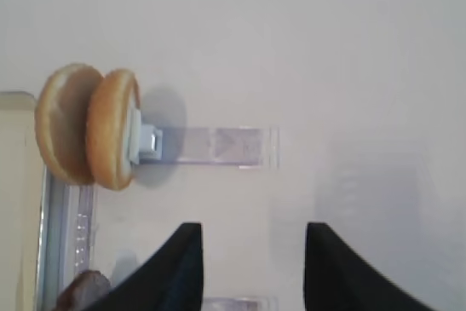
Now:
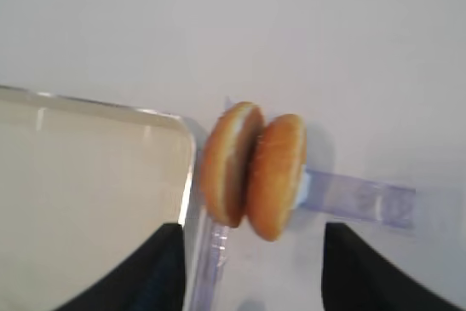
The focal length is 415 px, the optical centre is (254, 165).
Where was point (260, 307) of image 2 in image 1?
[134, 262]
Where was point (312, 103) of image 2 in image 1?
[158, 68]
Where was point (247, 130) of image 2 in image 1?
[76, 87]
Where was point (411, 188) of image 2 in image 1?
[255, 131]
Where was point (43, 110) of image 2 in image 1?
out of view
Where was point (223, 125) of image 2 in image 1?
[47, 84]
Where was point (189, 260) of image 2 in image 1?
[60, 231]
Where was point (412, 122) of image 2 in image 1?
[249, 72]
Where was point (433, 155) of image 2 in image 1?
[270, 99]
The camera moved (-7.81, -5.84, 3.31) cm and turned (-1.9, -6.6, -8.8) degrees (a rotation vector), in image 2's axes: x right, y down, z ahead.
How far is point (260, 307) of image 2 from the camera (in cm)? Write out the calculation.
Match in image 1: (134, 262)
Lens distortion: small
Without the rotation = (134, 262) rotated by (1.9, 6.6, 8.8) degrees = (173, 230)
Shift in x = 173 - 260 = -87 px
Pixels from centre = 173 - 254 = -81 px
Depth = (focal length × move right - pixels from centre × move ahead) / shift = (415 × (-7.81) - (-81) × 3.31) / (-87) = (-3241.15 - (-268.11)) / (-87) = -2973.04 / (-87) = 34.2 cm
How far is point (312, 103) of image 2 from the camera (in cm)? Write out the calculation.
Match in image 1: (158, 68)
Lens distortion: small
Without the rotation = (158, 68) rotated by (1.9, 6.6, 8.8) degrees = (223, 45)
Shift in x = 223 - 312 = -89 px
Pixels from centre = 223 - 254 = -31 px
Depth = (focal length × move right - pixels from centre × move ahead) / shift = (415 × (-7.81) - (-31) × 3.31) / (-89) = (-3241.15 - (-102.61)) / (-89) = -3138.54 / (-89) = 35.3 cm
